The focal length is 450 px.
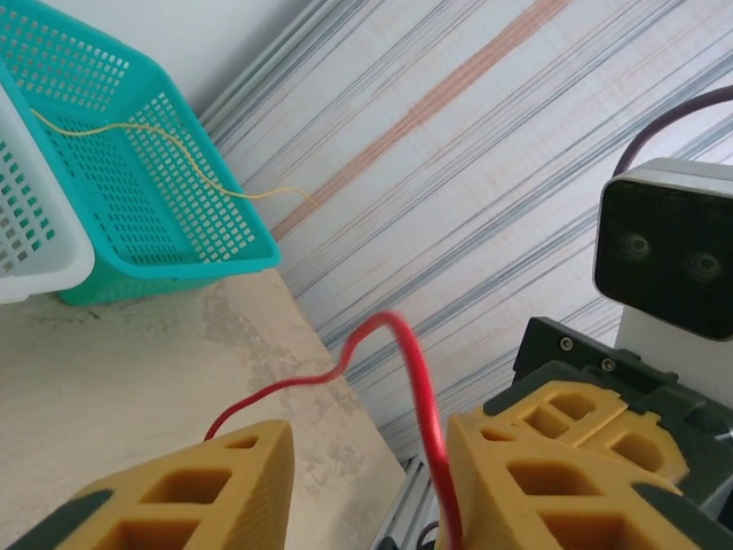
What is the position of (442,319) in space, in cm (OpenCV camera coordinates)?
(13.6, 7.9, 75.3)

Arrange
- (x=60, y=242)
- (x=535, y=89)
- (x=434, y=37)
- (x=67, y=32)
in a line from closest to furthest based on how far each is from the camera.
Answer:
(x=60, y=242) < (x=67, y=32) < (x=535, y=89) < (x=434, y=37)

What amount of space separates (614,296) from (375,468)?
581 millimetres

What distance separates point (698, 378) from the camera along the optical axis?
145mm

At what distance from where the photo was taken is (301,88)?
813mm

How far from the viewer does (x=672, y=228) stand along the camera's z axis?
12.8cm

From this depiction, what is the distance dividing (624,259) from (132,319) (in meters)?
0.456

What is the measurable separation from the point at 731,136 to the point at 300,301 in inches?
27.75

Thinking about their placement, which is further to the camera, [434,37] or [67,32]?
[434,37]

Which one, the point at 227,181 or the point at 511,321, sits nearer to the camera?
the point at 227,181

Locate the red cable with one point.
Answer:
[423,401]

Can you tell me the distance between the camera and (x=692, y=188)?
12.0cm

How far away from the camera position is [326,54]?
792 mm

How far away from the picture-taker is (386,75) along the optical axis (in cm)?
76.1

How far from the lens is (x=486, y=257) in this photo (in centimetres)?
72.5

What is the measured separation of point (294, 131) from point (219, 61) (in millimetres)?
200

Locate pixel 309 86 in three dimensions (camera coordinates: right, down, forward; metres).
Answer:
(-0.095, -0.337, 0.808)

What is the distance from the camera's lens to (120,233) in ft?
1.693
